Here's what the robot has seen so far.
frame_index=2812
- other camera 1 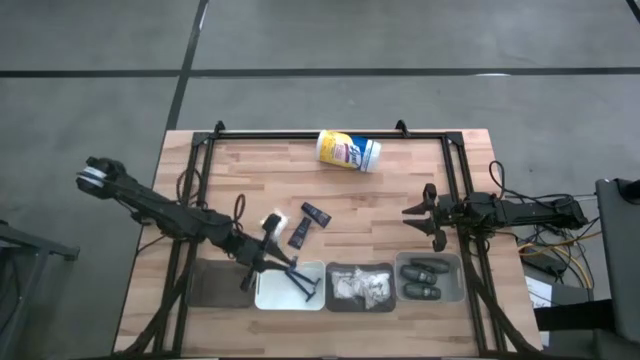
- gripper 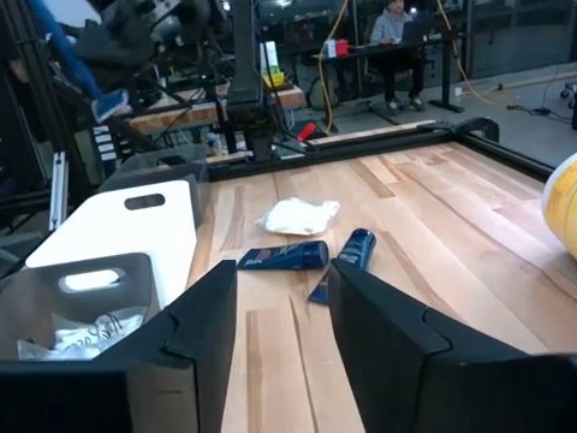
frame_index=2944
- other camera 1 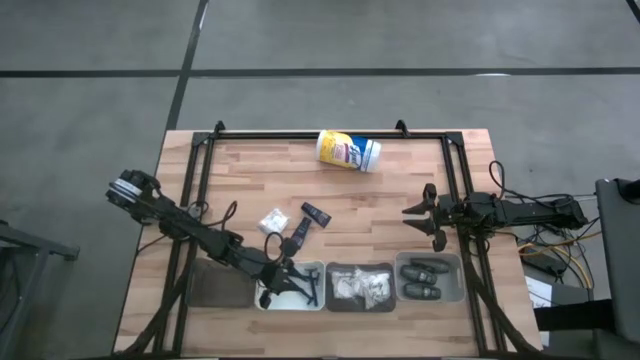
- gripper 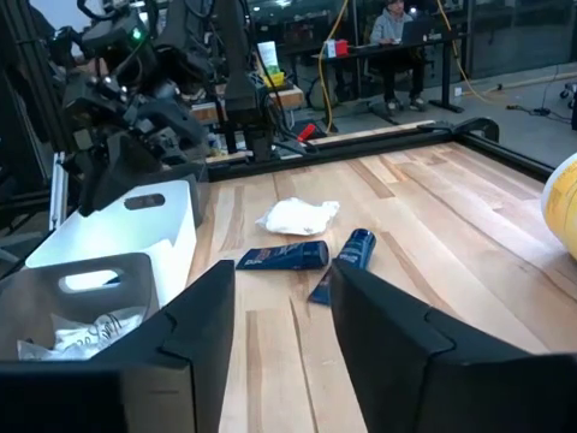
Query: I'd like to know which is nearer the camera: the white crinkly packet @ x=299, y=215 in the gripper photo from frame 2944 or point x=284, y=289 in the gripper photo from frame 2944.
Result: Point x=284, y=289 in the gripper photo from frame 2944
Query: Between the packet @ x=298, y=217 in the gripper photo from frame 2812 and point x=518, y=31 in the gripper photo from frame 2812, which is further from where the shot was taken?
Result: Point x=518, y=31 in the gripper photo from frame 2812
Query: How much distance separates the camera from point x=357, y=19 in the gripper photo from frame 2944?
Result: Roughly 3724 mm
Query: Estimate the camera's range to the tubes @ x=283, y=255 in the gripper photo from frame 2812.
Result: Roughly 434 mm
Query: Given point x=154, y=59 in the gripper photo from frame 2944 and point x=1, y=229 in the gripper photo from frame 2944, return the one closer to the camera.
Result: Point x=154, y=59 in the gripper photo from frame 2944
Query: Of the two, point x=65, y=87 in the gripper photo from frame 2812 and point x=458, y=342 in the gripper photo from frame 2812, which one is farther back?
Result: Point x=65, y=87 in the gripper photo from frame 2812
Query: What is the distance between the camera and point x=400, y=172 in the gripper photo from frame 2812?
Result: Roughly 661 mm
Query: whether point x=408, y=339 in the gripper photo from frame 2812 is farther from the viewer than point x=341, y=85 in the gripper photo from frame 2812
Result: No
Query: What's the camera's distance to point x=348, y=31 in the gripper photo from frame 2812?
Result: Roughly 3749 mm
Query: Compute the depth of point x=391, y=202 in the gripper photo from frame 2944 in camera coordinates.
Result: Roughly 558 mm
